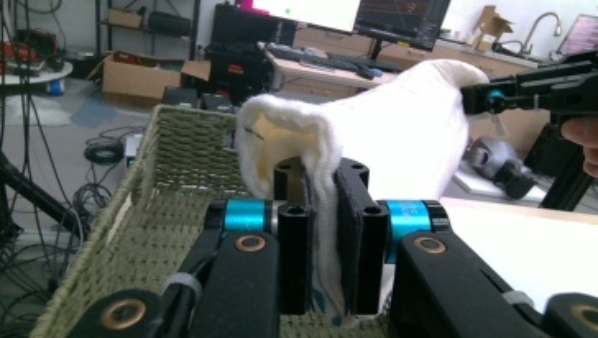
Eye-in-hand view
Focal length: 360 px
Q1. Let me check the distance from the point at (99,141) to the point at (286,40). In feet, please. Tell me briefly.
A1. Somewhere around 3.9 ft.

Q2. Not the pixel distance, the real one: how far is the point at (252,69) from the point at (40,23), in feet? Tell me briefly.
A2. 5.3 ft

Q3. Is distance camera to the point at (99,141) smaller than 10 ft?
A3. yep

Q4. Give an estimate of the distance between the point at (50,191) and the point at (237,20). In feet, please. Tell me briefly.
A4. About 6.5 ft.

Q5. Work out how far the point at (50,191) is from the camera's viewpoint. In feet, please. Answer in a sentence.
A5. It's about 4.8 ft away.

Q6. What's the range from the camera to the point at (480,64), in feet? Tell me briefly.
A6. Around 9.6 ft.

